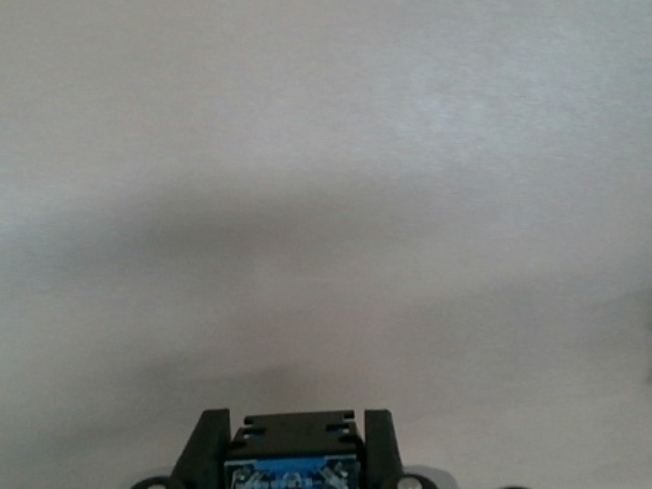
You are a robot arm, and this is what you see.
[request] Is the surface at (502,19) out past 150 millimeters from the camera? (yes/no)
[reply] yes
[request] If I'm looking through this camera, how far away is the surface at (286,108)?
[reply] It's about 221 millimeters away.
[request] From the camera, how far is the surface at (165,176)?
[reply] The surface at (165,176) sits about 226 millimeters away.
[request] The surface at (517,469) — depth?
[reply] That's 236 millimeters.
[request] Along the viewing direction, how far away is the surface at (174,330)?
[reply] Its depth is about 234 millimeters.
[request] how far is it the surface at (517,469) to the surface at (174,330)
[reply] Best guess: 153 millimeters.
